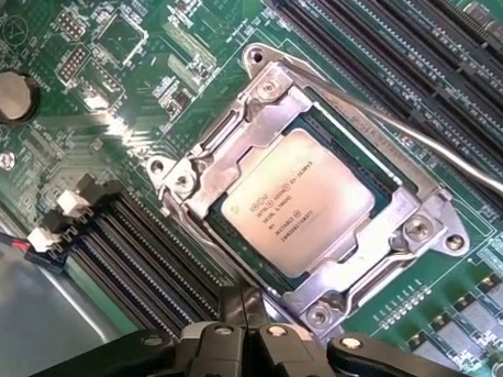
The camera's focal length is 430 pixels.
Taking the metal-framed socket as the reference point, is the motherboard at (x=130, y=47) to the right or to the left in the picture?
[1] right [2] left
[2]
Left or right: which way does the cpu travel to reach the metal-framed socket in this shot?
[1] left [2] right
[1]
For the metal-framed socket to reach the motherboard at (x=130, y=47), which vertical direction in the image does it need to move?
[1] down [2] up
[2]
Does the cpu come in narrower than 3 cm?
[1] No [2] Yes
[1]
To be placed on the cpu, does the motherboard at (x=130, y=47) have to go down or up in the frame?
[1] down [2] up
[1]
